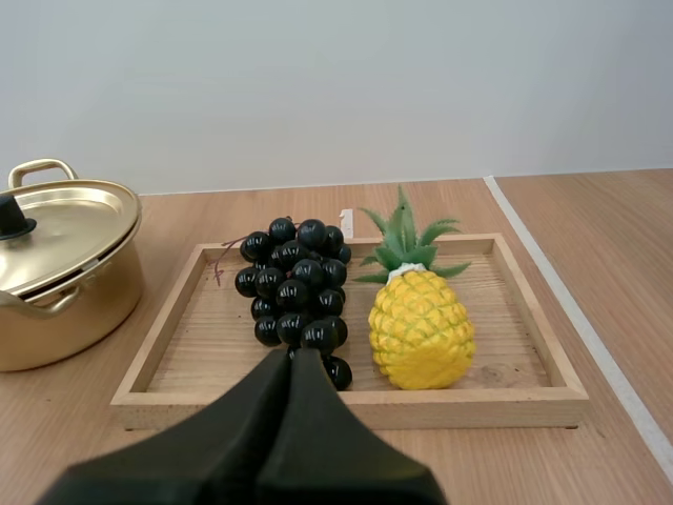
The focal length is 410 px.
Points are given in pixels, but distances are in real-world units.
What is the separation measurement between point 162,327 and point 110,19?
309 mm

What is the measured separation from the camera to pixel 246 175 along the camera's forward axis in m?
0.481

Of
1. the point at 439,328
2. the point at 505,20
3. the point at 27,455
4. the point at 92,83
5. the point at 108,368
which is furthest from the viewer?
the point at 92,83

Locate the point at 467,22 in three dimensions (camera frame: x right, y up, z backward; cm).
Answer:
(11.9, 22.0, -38.1)

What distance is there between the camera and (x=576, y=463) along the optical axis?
20.9 cm

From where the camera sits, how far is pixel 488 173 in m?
0.473

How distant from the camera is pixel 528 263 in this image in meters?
0.344

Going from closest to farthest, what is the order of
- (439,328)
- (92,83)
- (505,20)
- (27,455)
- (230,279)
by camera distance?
(439,328), (27,455), (230,279), (505,20), (92,83)

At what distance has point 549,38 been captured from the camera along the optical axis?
388 millimetres

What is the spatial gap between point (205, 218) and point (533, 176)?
0.376 meters

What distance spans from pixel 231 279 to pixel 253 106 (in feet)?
0.659

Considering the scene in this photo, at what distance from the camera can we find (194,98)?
42.8 cm

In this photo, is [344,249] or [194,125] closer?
[344,249]

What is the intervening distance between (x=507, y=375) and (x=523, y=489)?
0.064m

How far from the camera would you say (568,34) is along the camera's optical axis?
15.18 inches

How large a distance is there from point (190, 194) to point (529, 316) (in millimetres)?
397

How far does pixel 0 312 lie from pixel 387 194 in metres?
0.352

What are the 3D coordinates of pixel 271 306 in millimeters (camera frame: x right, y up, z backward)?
(-45, -32, -262)

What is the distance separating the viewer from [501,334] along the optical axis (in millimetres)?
272

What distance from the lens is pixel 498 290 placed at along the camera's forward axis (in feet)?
1.003

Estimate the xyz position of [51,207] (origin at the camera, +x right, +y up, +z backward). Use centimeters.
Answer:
(-23.7, 4.0, -32.9)

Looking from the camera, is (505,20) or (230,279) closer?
(230,279)

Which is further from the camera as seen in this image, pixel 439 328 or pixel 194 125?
pixel 194 125
